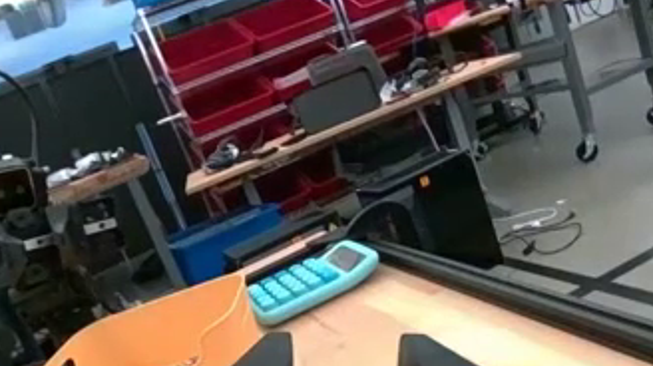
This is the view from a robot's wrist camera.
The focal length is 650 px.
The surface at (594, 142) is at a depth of 3.900 m.
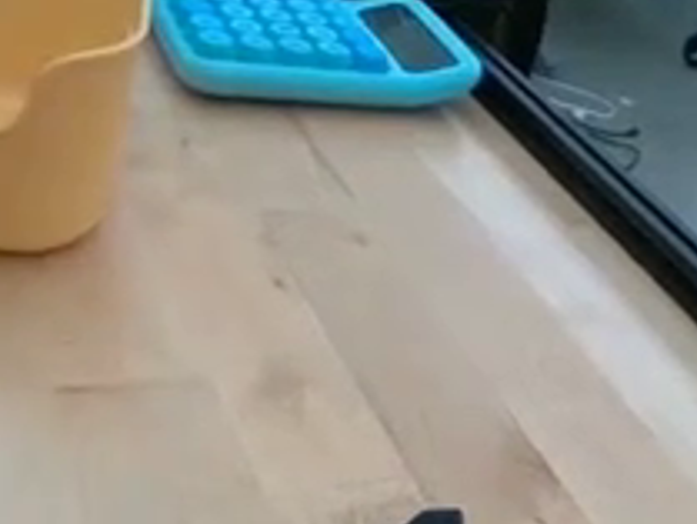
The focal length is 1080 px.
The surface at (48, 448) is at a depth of 0.308 m.
